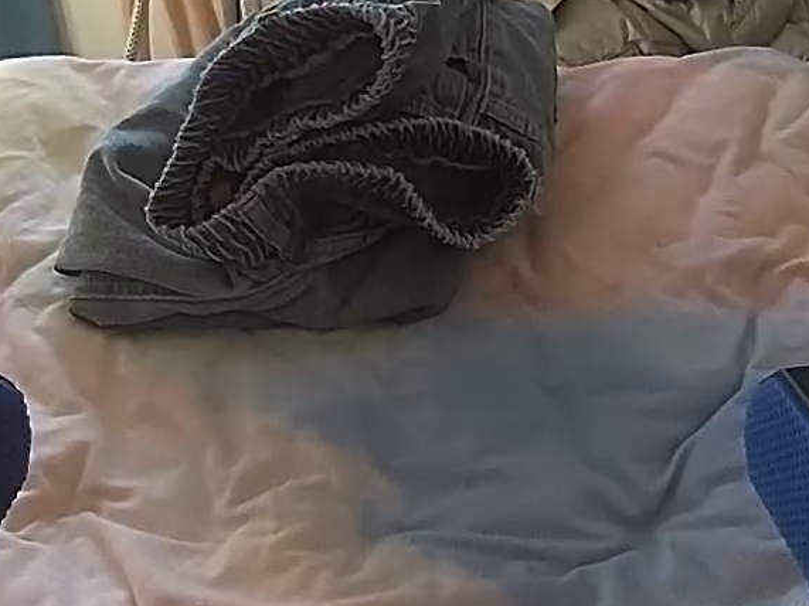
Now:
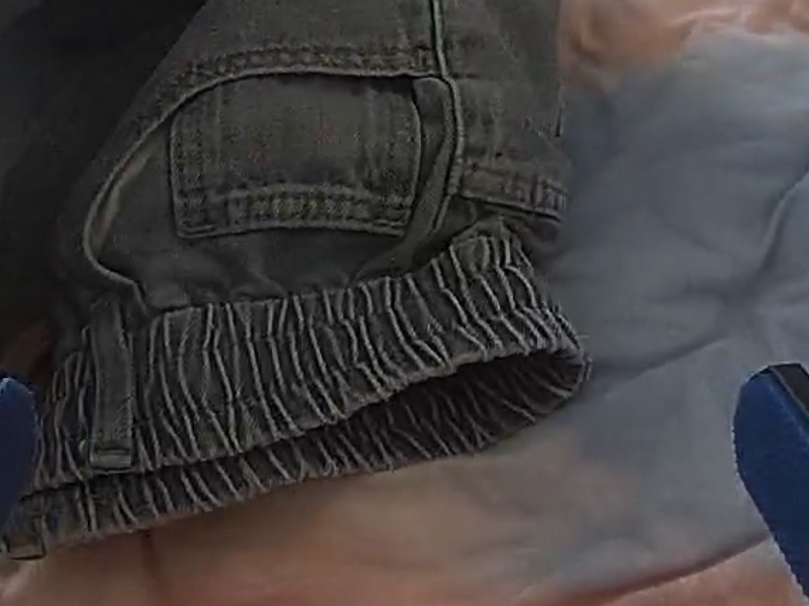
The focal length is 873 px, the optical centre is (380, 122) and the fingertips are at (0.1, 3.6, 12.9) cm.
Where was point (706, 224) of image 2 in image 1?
[619, 457]
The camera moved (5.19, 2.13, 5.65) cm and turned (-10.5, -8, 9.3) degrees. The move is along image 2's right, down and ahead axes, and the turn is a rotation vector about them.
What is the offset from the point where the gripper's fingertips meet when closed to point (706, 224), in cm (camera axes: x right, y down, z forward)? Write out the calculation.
In image 1: (619, 457)
Lens distortion: too large to triangulate
Depth ≈ 27.2 cm
Right of the camera ≈ 10.7 cm
Down from the camera ≈ 3.4 cm
Offset = (right, down, depth) - fingertips = (10.7, 3.4, 27.2) - (0.1, 3.6, 12.9) = (10.6, -0.2, 14.3) cm
If I closed now, would that point be between the fingertips? no
